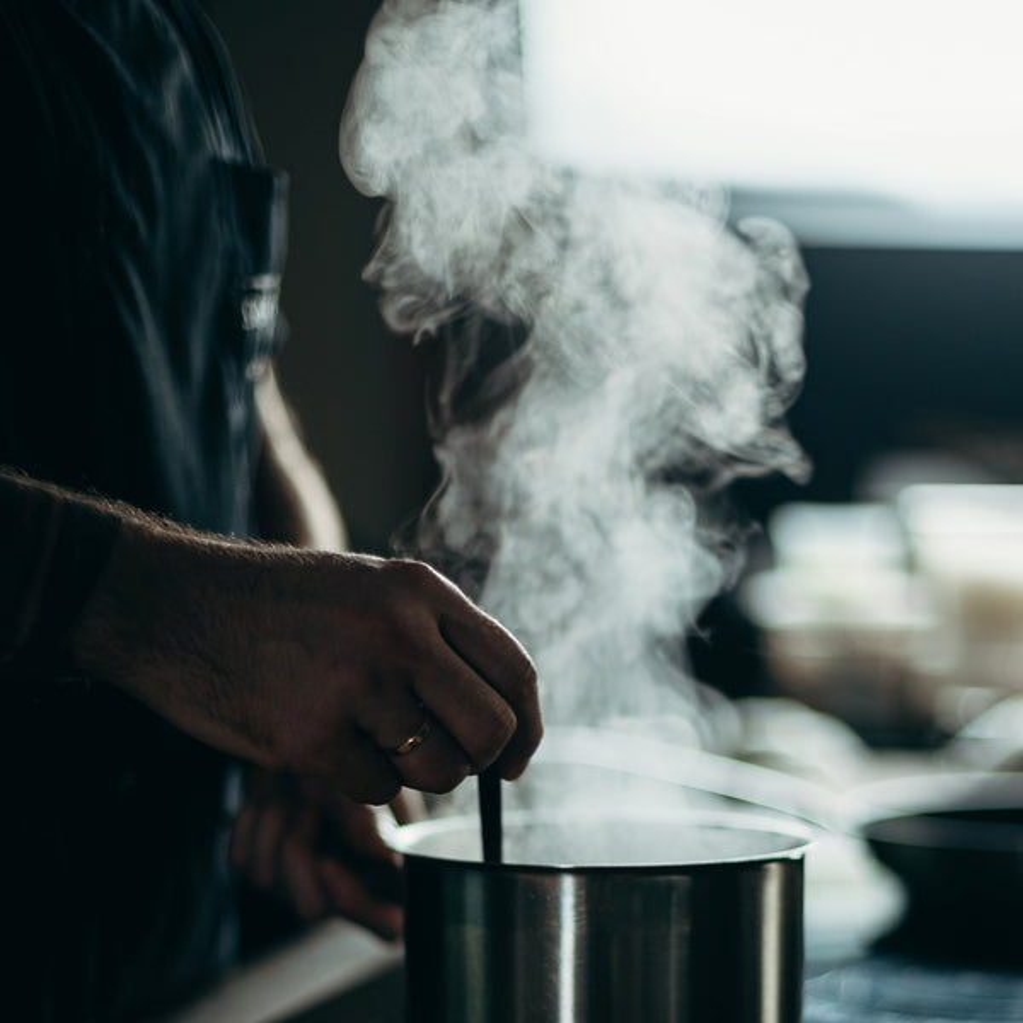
Can you tell if the saucepan rim is more than 50 centimetres away from the camera? (yes/no)

Yes.

Distance of the stirring utensil from the lens? Round it.

It's roughly 69 centimetres from the lens.

In this picture, how far from the camera is the surface at (374, 718)? Round it.

Around 67 centimetres.

Need the closer of the surface at (4, 626) and the surface at (0, 706) to the camera.

The surface at (4, 626), I think.

Depth estimate for the surface at (9, 838), please. Round it.

Around 85 centimetres.

